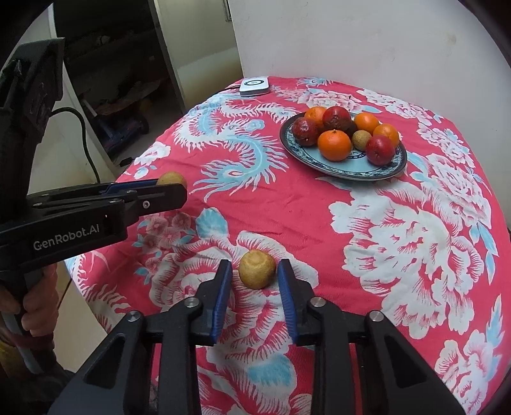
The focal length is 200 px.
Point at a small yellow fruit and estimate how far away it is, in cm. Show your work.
Position in the image: (258, 267)
Edges: (250, 288), (262, 251)
Size in the image = √((262 - 250)² + (288 - 251)²) = 39 px
Actual size ≈ 2.4 cm
Depth = focal length × actual size / size in the image = 200 × 2.4 / 39 = 12.3 cm
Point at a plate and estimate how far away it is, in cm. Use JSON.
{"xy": [355, 167], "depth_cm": 17.2}
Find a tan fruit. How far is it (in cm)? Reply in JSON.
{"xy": [361, 137], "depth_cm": 17.4}
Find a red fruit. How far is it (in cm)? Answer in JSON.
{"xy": [380, 150], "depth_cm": 15.2}
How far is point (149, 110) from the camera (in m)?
2.01
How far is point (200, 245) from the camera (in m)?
0.15
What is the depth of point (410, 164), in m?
0.17
